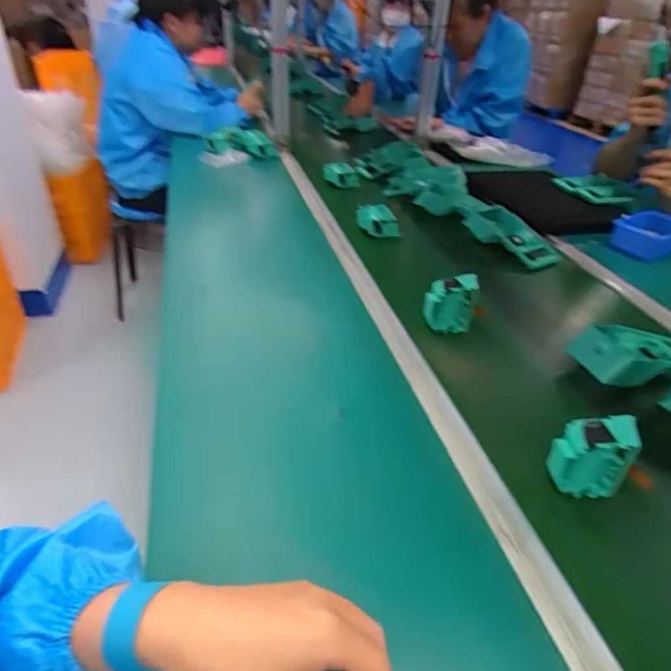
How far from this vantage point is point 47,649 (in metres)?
0.273

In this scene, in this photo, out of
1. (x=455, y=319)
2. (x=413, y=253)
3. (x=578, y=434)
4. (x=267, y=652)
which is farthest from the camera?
(x=413, y=253)

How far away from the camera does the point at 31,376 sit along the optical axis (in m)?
2.034

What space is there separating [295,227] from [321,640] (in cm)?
135.7

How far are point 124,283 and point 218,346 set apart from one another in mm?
516

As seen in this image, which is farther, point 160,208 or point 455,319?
point 160,208

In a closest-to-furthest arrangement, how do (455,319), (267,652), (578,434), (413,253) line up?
(267,652), (578,434), (455,319), (413,253)

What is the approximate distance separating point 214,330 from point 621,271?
1.455 meters

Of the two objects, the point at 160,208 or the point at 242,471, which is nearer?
the point at 160,208

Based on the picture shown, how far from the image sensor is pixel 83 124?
85.68 inches

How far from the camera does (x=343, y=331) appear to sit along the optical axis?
1789 mm

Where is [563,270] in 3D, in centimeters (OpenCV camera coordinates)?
(41.9, -12.1, 89.7)

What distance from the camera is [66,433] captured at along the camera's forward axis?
2026 millimetres

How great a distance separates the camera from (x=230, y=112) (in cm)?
162.6

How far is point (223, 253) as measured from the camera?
180.1 cm

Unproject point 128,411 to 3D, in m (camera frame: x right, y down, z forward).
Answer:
(-0.871, 0.319, 2.055)

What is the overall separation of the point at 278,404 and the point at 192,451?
1.376ft

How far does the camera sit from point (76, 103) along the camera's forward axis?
2076mm

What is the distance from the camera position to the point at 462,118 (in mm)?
1862

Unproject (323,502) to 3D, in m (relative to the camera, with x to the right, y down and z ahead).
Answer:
(-0.047, 0.627, 1.840)

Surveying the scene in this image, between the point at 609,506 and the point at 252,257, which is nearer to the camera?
the point at 609,506

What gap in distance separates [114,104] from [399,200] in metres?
1.035

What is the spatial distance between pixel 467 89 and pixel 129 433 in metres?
1.898
